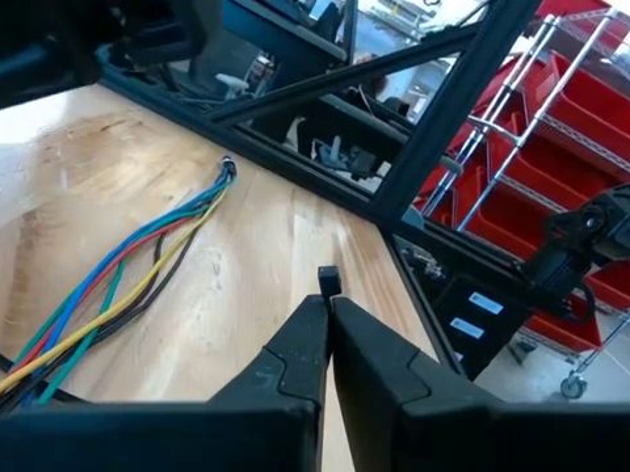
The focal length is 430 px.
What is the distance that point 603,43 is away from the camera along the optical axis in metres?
2.14

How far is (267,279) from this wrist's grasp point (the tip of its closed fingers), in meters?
0.15

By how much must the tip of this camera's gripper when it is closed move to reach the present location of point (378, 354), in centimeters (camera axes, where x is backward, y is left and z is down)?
(3.6, -0.7, 0.0)

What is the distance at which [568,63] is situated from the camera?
2.18m

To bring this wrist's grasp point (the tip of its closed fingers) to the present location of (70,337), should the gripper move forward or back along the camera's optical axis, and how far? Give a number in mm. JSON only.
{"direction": "forward", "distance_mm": 34}

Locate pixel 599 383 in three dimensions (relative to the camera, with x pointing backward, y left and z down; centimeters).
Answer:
(-279.5, -181.2, 94.6)

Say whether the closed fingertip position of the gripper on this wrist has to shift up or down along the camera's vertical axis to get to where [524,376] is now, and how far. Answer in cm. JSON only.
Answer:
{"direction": "down", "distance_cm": 79.9}

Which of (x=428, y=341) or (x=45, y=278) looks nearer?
(x=45, y=278)

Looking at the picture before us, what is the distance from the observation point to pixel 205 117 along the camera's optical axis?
0.47 m

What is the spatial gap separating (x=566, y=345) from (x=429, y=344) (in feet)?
8.71

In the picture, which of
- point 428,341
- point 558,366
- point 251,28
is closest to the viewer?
point 428,341

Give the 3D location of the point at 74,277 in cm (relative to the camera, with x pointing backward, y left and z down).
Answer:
(-17.1, 10.1, 1.7)

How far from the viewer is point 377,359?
7.2 cm

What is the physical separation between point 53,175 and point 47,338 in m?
0.13

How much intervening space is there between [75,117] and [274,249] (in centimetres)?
19.4

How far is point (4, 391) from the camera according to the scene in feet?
0.38

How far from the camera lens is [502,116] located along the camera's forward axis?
91.37 inches

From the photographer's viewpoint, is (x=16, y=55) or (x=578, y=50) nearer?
(x=16, y=55)

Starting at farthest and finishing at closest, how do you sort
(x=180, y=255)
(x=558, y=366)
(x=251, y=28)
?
(x=558, y=366) > (x=251, y=28) > (x=180, y=255)

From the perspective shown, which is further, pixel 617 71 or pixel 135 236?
pixel 617 71

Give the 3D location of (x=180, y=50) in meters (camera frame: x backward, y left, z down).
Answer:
(-0.158, 0.051, -0.070)

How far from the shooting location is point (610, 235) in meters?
0.50

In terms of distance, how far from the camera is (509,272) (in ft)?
1.81

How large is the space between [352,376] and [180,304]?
131 mm

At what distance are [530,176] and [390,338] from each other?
2235 mm

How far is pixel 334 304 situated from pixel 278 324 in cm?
12.7

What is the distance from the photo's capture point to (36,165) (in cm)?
23.2
